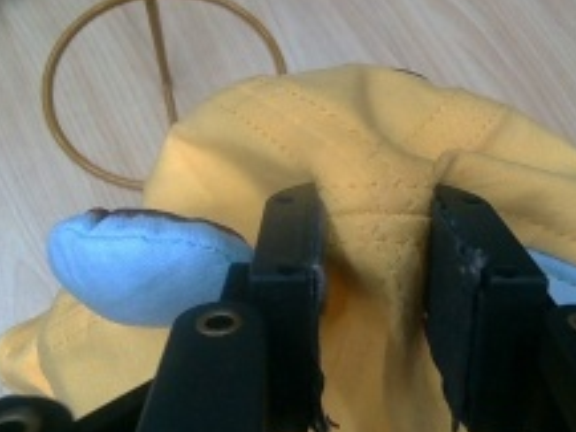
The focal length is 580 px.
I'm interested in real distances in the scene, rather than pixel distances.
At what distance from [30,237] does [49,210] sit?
0.019 m

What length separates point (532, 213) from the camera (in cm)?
11.0

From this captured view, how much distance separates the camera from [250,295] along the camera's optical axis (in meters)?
0.076

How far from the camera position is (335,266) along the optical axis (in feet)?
0.337

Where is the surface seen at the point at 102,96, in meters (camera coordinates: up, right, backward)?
(0.079, -0.122, -0.386)

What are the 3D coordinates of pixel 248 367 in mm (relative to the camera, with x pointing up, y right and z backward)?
(-17, -4, -64)

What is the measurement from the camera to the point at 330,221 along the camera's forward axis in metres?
0.104

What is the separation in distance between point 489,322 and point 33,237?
1.074ft

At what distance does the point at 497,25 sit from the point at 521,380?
16.05 inches

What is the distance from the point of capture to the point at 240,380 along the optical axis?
6.2 cm

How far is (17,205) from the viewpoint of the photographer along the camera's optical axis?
0.356m

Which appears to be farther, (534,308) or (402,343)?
(402,343)

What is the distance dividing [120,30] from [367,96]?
0.320m

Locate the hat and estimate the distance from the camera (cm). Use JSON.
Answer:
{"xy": [378, 202], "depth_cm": 10.3}

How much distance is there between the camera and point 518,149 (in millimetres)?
127

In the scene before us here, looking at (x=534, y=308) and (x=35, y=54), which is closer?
(x=534, y=308)

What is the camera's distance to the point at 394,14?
424 mm

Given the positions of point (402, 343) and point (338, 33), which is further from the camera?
point (338, 33)
